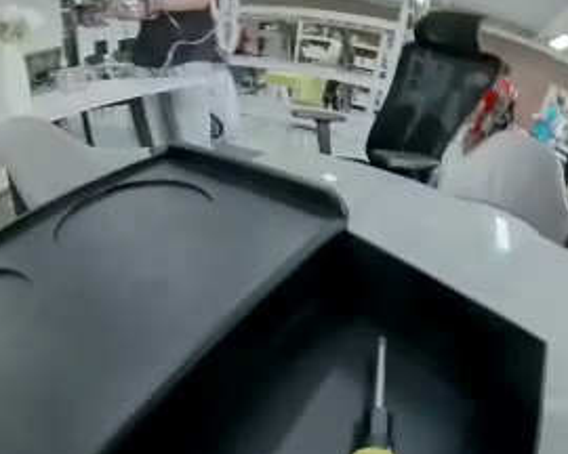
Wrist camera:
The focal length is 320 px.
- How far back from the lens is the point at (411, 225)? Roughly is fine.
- 0.34 m
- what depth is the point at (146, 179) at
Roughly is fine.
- 0.21 m
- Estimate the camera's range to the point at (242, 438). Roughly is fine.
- 0.13 m
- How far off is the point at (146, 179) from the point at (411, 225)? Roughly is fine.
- 0.26 m
